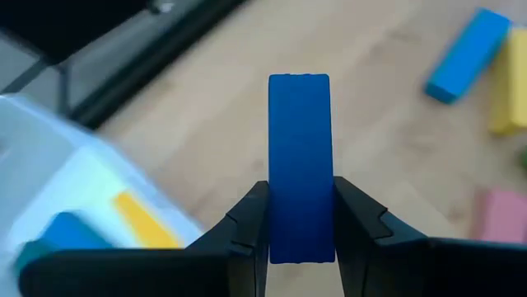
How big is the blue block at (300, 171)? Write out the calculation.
Actual size ≈ 6.7 cm
Endpoints: (299, 75), (302, 261)
Size in the image = √((302 - 299)² + (261 - 75)²) = 186 px
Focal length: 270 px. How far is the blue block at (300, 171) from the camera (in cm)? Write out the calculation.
Distance from the camera = focal length · actual size / size in the image = 270 · 6.7 / 186 = 9.7 cm
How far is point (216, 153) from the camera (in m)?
0.225
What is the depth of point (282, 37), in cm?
23.9
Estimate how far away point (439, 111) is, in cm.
20.9
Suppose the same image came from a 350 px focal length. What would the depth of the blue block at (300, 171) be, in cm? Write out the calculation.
Distance from the camera = focal length · actual size / size in the image = 350 · 6.7 / 186 = 12.6 cm
